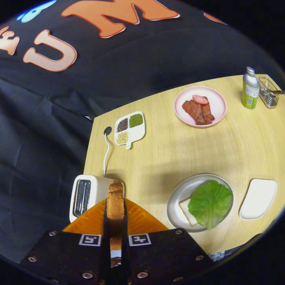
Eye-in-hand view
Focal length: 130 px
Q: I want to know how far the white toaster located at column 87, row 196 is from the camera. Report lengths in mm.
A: 326 mm
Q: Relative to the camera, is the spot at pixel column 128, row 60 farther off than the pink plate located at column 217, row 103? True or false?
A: True
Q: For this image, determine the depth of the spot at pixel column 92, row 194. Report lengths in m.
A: 0.316 m
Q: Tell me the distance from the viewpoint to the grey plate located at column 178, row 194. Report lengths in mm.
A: 350 mm
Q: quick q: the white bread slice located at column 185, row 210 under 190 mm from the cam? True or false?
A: False
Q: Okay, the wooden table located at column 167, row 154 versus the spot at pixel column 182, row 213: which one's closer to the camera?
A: The spot at pixel column 182, row 213
